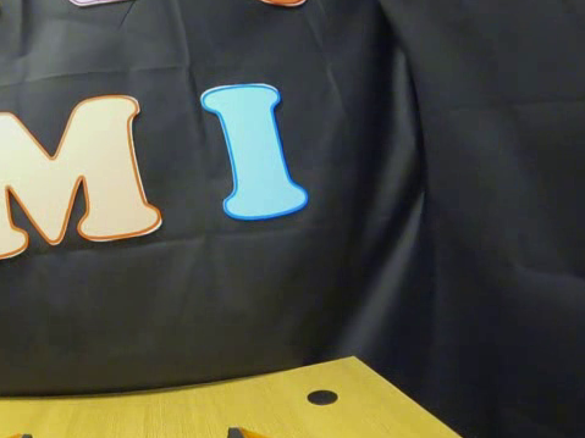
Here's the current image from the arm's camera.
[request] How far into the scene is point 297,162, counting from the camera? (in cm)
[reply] 83.8 cm
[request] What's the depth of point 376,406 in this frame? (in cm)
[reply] 63.7 cm
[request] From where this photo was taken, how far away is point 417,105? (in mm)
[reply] 1021 mm
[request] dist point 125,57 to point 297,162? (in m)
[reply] 0.436 m
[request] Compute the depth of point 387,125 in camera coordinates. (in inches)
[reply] 38.4 in
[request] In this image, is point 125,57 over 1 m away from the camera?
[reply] no
